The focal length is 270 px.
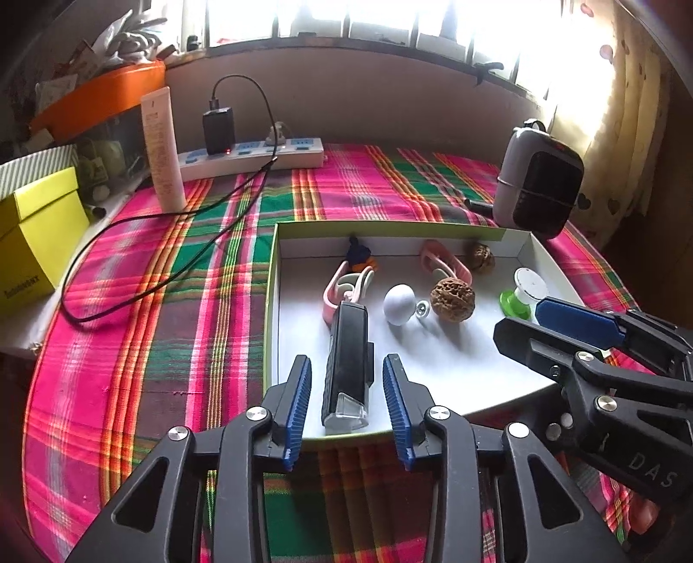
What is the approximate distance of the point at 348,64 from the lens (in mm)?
371

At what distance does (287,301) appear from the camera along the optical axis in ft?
0.585

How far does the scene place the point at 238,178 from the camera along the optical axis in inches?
12.20

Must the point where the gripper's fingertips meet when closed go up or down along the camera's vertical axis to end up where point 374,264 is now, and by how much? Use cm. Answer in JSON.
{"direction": "up", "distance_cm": 5.7}

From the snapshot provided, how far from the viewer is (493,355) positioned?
0.534 feet

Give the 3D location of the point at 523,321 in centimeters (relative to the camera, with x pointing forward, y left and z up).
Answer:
(9.7, -7.6, -1.2)

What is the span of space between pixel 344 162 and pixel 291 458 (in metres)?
0.388

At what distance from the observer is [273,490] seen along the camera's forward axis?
4.02 inches

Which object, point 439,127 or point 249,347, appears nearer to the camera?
point 249,347

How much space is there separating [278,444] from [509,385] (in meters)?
0.152

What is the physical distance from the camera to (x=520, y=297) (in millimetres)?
176

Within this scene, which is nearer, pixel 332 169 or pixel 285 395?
pixel 285 395

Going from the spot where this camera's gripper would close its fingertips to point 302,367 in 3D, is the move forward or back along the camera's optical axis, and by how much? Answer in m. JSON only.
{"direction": "back", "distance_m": 0.022}

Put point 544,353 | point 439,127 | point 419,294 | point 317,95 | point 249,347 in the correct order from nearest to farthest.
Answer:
point 544,353, point 249,347, point 419,294, point 317,95, point 439,127

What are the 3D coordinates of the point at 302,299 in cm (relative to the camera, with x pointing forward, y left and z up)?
(18.1, 3.0, -0.3)

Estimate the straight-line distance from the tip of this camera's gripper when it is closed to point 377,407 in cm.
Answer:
3.2

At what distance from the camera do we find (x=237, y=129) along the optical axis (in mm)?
427

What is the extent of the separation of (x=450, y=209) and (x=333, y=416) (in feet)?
0.870

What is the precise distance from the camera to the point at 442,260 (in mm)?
201

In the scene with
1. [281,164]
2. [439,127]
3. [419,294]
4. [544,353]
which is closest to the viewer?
[544,353]

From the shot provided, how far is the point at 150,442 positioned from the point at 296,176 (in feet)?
1.050

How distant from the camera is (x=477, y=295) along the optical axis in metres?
0.199

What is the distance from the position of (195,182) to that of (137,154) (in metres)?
0.201

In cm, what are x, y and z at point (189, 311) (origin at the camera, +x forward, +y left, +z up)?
(16.7, 11.2, -1.2)

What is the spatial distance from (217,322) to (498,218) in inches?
12.09

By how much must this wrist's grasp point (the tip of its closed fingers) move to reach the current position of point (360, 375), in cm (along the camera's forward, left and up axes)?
(-0.9, -0.7, -0.3)

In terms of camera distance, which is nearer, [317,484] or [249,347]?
[317,484]
